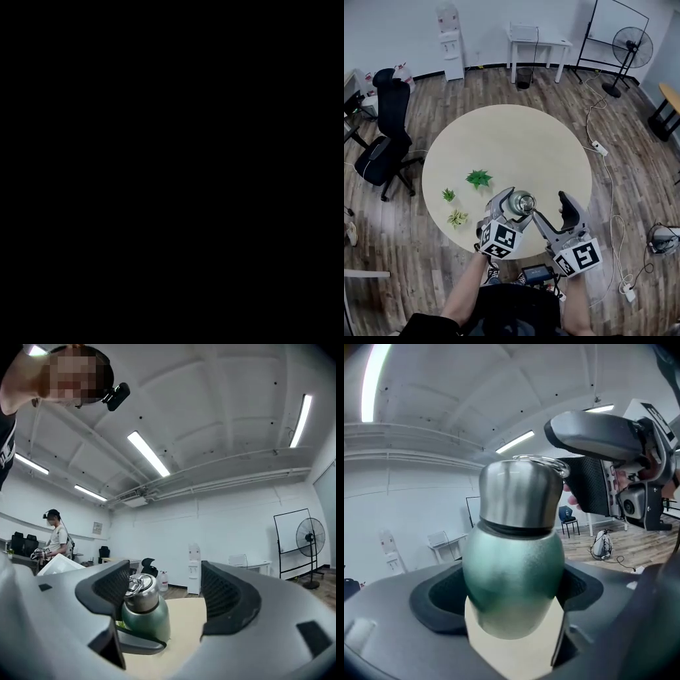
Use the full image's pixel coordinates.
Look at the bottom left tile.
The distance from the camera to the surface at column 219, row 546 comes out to 7.6 ft.
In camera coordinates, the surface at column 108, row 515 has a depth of 15.0 ft.
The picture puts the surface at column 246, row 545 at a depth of 6.6 ft.
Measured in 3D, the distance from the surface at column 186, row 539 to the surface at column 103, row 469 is 10.9 ft.
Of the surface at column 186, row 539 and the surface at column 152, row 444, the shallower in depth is the surface at column 152, row 444.
